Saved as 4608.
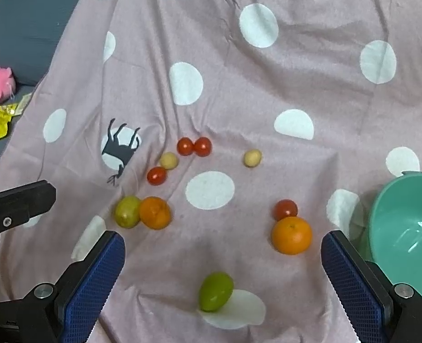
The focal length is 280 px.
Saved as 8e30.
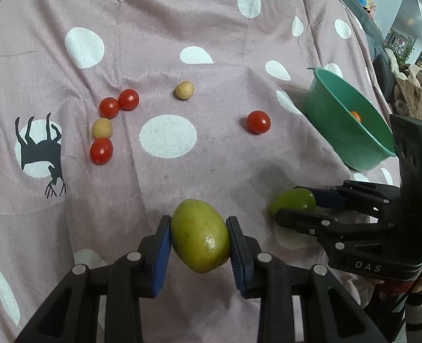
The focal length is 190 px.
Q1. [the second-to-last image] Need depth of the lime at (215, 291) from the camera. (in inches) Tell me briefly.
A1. The depth is 10.2 inches.

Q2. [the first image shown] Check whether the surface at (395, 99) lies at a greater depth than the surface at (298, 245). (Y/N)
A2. Y

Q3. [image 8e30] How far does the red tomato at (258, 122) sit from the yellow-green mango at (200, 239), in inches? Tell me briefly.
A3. Just about 7.0 inches.

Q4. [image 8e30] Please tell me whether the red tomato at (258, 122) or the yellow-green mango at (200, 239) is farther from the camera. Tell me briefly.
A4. The red tomato is further.

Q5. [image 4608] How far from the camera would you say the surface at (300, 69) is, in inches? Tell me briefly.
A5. Looks like 15.8 inches.

